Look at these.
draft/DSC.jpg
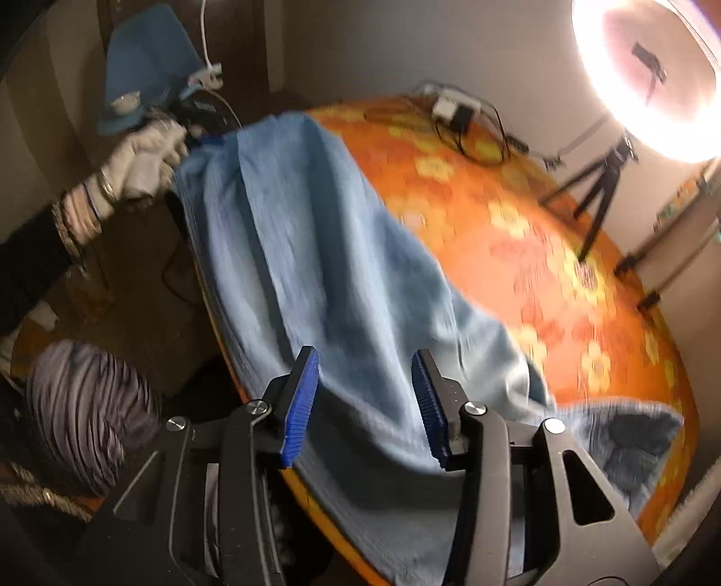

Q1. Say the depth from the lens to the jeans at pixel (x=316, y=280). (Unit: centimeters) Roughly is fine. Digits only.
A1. 28

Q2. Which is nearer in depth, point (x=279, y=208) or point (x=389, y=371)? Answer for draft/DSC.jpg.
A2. point (x=389, y=371)

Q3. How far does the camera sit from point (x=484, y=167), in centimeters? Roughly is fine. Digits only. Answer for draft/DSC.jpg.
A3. 45

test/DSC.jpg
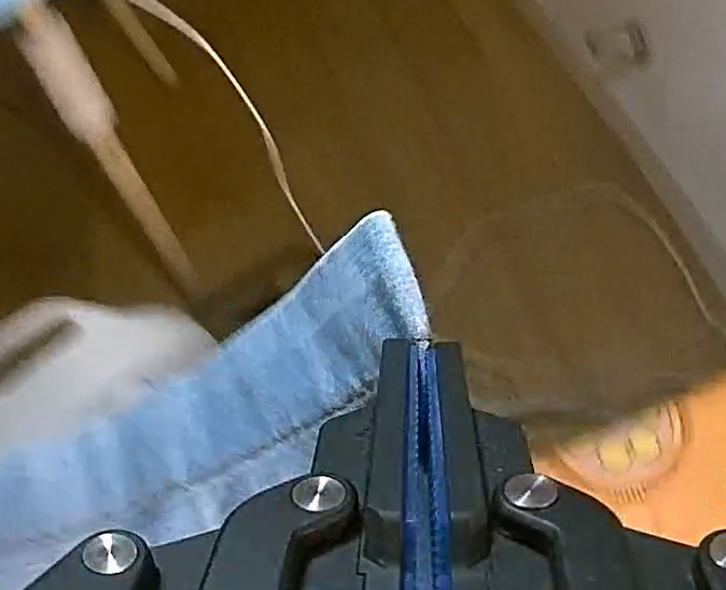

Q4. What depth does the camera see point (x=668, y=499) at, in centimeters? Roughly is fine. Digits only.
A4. 22

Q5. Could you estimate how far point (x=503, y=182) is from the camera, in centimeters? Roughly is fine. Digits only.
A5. 75

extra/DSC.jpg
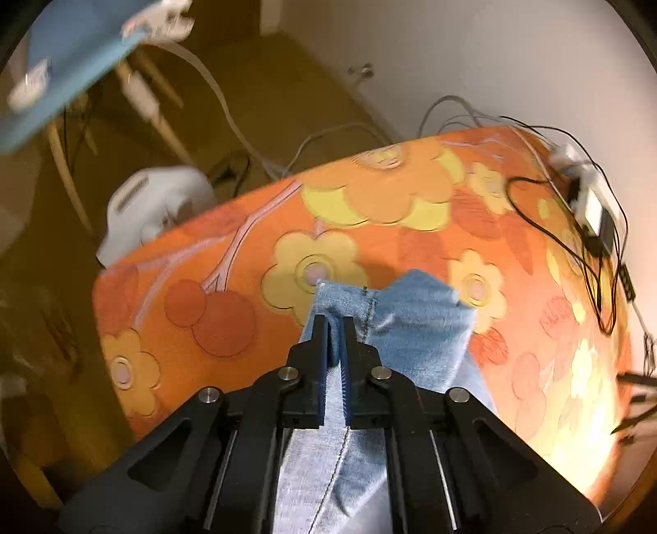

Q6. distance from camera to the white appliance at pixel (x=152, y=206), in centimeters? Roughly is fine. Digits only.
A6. 27

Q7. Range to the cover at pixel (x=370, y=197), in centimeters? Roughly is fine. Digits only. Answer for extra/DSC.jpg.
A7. 18

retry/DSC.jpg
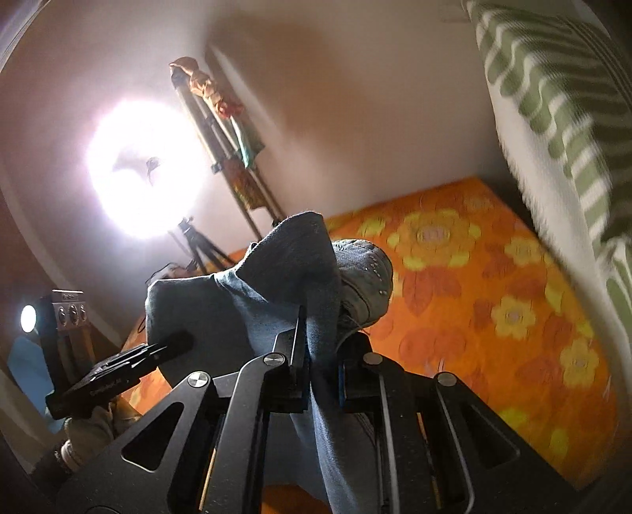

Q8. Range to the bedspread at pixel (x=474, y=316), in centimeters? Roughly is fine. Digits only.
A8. 26

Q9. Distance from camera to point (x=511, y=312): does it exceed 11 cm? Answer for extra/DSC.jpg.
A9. yes

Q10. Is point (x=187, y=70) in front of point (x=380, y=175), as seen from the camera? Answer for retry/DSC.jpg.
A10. yes

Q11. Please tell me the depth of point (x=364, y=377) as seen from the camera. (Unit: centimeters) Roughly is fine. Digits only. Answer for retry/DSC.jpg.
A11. 7

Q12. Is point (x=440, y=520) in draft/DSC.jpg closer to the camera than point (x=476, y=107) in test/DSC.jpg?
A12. yes

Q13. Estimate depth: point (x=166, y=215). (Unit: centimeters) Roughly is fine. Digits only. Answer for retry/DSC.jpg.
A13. 47

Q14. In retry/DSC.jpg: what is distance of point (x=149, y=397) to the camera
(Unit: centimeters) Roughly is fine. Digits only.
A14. 37

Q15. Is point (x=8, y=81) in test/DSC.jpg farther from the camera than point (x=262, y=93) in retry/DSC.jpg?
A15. yes

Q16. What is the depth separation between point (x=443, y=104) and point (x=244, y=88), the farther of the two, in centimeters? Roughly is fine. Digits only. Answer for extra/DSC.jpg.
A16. 24

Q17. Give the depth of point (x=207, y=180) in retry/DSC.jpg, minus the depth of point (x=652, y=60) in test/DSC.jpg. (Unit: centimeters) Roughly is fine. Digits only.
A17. -10

